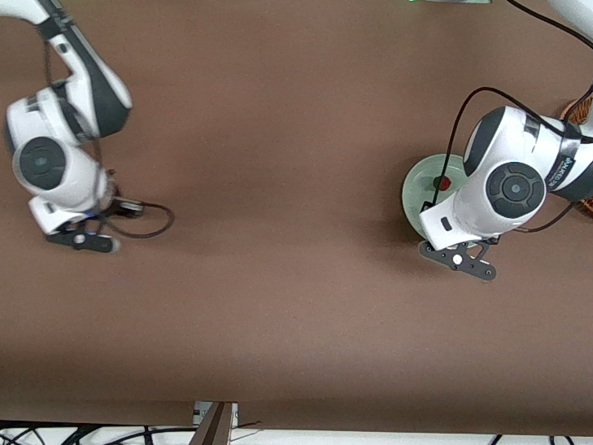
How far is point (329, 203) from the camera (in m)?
1.09
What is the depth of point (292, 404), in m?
0.97
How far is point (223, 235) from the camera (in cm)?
106.9
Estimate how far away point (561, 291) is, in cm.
103.2
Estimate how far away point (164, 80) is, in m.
1.18
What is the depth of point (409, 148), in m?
1.13
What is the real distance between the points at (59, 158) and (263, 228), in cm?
49.5
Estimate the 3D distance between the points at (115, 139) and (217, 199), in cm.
25.8
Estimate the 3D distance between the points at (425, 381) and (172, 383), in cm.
46.8
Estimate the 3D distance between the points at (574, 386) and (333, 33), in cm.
85.2
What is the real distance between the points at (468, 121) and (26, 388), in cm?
103.7
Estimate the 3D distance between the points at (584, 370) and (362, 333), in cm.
41.4
